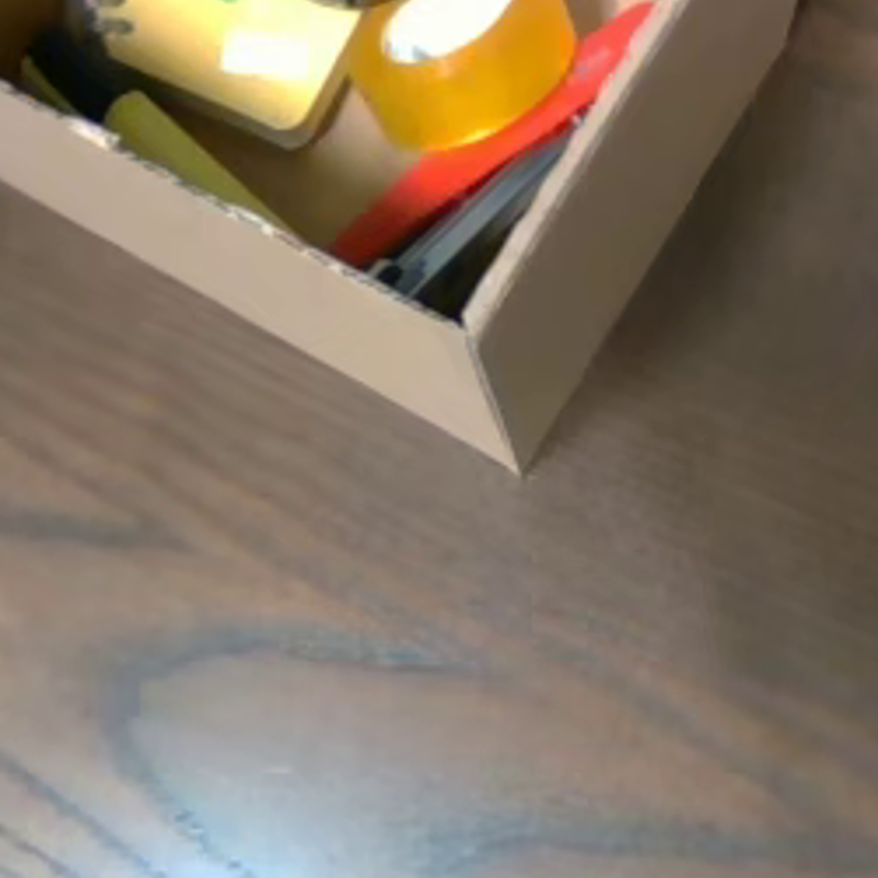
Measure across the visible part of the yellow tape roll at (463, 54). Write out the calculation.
Physical span: about 5.2 cm
Edge pixels: (351, 69), (568, 69)
Apparent span = 568 - 351 = 217 px
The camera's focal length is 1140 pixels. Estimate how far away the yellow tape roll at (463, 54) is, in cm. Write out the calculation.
Depth = focal length * physical span / apparent span = 1140 * 5.2 / 217 = 27.3 cm
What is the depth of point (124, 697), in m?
0.297
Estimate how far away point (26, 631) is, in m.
0.303
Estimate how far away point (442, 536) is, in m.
0.291
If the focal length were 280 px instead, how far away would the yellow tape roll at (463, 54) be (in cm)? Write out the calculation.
Depth = focal length * physical span / apparent span = 280 * 5.2 / 217 = 6.7 cm
